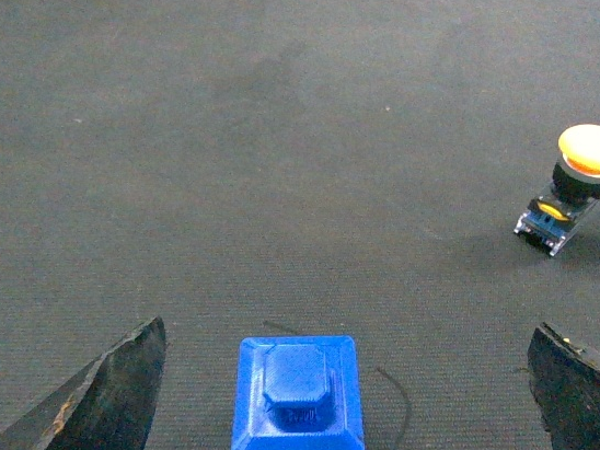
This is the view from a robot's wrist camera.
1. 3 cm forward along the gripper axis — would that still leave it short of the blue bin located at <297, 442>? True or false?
false
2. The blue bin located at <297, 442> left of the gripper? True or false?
true
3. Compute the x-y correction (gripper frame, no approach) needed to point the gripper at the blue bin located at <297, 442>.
1.2 cm left / 5.8 cm down
